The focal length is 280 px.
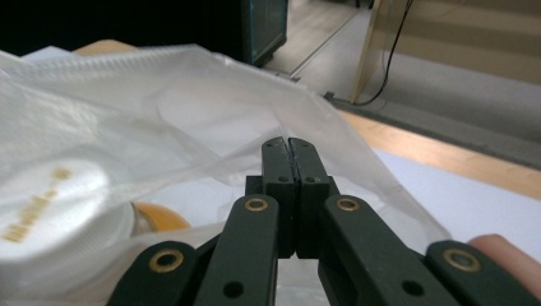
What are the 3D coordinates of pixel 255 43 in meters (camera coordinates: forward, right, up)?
(1.613, -0.082, 0.633)

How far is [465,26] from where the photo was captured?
1106mm

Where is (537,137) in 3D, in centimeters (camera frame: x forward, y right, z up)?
(137.8, 133.9, 7.8)

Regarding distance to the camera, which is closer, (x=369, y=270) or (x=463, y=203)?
(x=369, y=270)

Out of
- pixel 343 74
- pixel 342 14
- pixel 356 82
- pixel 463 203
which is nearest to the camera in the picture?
pixel 463 203

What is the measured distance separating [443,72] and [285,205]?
219.7cm

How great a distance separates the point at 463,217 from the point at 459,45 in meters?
1.21

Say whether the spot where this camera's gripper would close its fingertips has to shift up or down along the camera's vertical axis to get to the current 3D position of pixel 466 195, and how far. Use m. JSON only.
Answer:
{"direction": "down", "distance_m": 0.036}

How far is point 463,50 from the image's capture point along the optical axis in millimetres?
1157

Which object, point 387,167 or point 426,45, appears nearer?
point 387,167

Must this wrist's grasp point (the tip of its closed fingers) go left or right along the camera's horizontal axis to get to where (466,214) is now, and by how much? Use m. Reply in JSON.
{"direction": "right", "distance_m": 0.173}

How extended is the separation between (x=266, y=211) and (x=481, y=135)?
1.70m

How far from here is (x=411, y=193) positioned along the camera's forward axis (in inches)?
10.76

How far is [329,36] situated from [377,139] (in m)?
2.12

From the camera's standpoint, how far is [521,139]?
1.37 m

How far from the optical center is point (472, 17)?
107.9 cm

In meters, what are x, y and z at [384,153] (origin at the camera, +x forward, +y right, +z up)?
(0.314, 0.130, -0.001)

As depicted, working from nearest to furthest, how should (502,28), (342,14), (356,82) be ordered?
(502,28) → (356,82) → (342,14)

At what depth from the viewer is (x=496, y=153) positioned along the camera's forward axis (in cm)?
129.6

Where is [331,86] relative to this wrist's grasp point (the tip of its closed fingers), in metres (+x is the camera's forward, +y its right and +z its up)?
(1.574, 0.363, 0.412)

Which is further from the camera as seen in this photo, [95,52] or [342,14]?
[342,14]

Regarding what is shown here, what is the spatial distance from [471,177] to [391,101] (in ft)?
4.65

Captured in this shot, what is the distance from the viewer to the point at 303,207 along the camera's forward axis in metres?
0.08

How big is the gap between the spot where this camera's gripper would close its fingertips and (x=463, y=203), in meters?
0.24

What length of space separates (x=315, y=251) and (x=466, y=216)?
0.24m

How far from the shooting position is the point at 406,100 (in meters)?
1.61

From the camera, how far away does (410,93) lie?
5.472 feet
